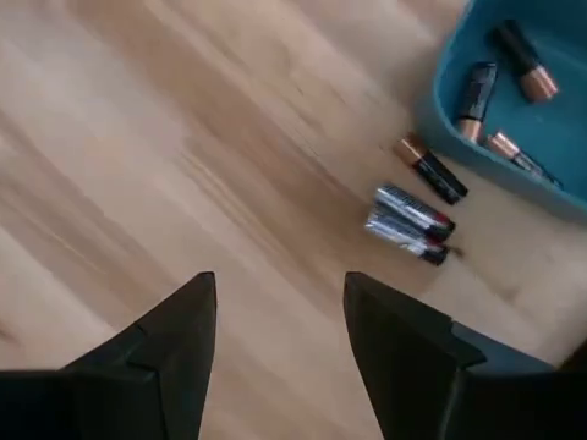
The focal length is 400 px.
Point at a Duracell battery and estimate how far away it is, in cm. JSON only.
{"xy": [410, 150], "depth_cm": 23.2}
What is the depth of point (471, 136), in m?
0.22
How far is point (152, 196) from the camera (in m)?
0.24
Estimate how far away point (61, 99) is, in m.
0.25
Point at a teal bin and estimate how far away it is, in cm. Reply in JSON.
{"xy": [571, 130], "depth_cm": 22.4}
